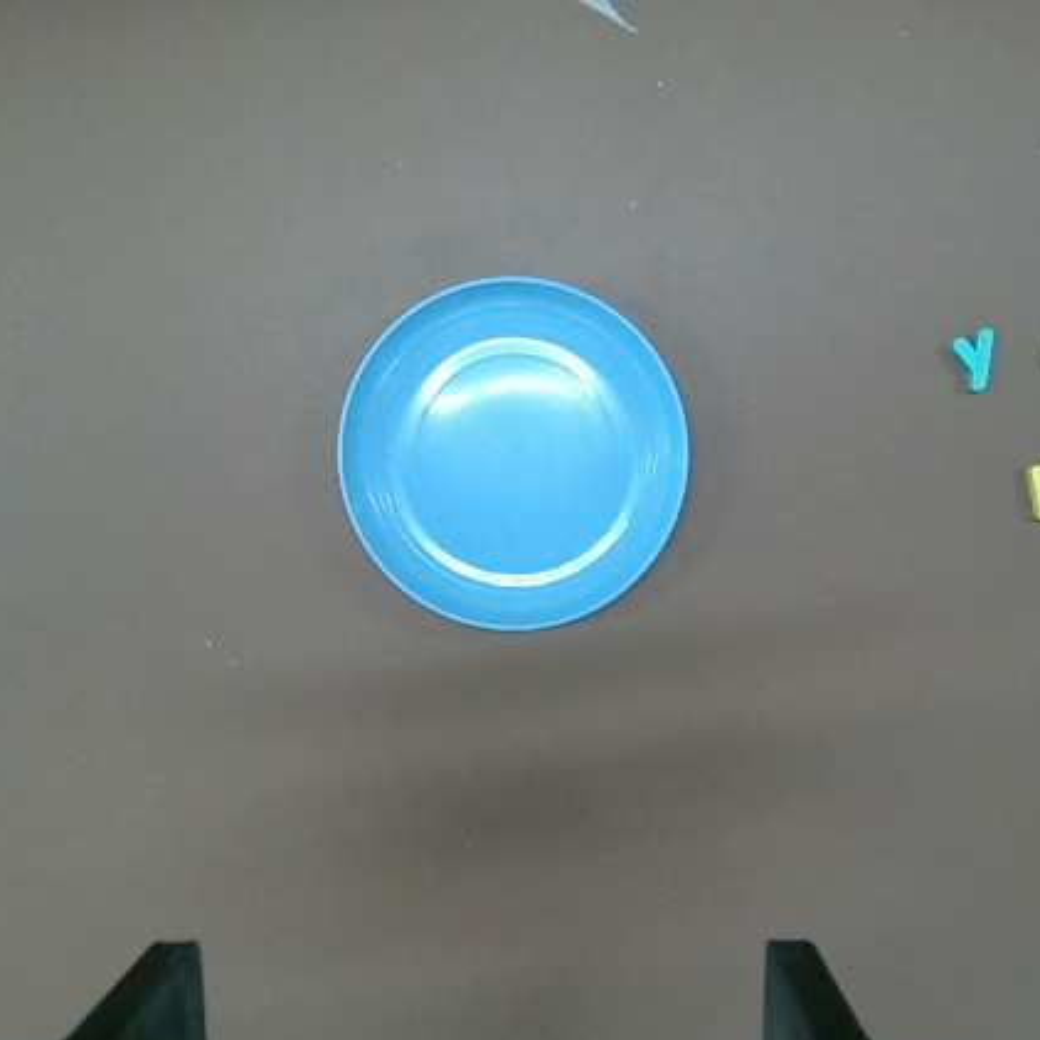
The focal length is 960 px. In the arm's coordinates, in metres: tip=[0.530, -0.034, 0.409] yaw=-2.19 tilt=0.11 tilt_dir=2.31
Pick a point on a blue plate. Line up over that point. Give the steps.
Blue plate: pixel (513, 454)
Where the gripper would land: (546, 571)
Error right in the picture ≈ -0.017 m
Error up in the picture ≈ 0.069 m
Picture right, in the arm's axes = (cos(yaw), sin(yaw)) = (cos(-2.19), sin(-2.19)) = (-0.580, -0.814)
Picture up, in the arm's axes = (-sin(yaw), cos(yaw)) = (0.814, -0.580)
Move = error right × picture right + error up × picture up = -0.017 × (-0.580, -0.814) + 0.069 × (0.814, -0.580) = (0.066, -0.026) m
New position = tip + move = (0.530, -0.034) + (0.066, -0.026) = (0.596, -0.060) m
Length of the move = √(0.066² + (-0.026)²) = 0.071 m
Lined up before moving (within 0.02 m)? 0.071 ≥ 0.02, so no
